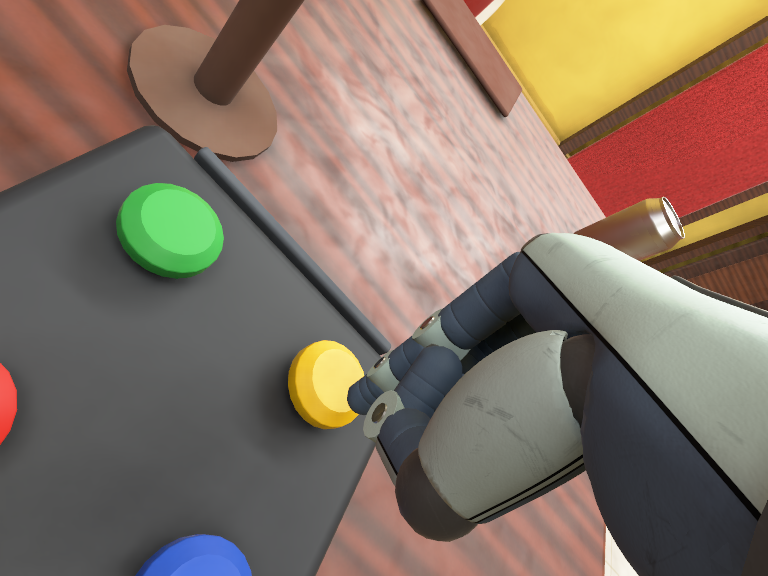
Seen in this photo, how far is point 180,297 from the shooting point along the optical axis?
15.8cm

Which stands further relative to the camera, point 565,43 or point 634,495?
point 565,43

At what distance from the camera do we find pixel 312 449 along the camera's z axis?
171 mm

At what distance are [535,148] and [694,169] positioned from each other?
2749 millimetres

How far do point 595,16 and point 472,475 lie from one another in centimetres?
328.0

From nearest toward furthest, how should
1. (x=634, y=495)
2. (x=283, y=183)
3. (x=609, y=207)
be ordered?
(x=634, y=495)
(x=283, y=183)
(x=609, y=207)

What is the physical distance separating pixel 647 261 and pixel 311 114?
362.0 cm

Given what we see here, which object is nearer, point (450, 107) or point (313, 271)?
point (313, 271)

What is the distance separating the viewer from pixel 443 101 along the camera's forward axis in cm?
50.3

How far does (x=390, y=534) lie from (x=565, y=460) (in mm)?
211

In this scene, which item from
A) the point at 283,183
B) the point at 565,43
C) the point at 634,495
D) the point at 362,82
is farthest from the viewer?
the point at 565,43

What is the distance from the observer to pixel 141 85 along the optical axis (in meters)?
0.242

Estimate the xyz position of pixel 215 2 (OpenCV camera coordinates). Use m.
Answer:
(-0.116, -0.196, 0.311)

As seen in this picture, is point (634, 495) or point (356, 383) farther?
point (356, 383)

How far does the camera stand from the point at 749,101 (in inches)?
97.33

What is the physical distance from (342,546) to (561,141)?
3317mm

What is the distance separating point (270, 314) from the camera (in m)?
0.180

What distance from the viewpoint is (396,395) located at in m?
0.120

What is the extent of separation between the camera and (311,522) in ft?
0.527

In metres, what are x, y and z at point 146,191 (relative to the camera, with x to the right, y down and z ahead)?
(-0.079, -0.032, 0.150)

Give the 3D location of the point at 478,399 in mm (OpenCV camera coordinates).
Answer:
(17, 20, 81)

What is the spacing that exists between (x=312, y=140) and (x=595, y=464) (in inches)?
11.99

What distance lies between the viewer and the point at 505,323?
5.06 inches
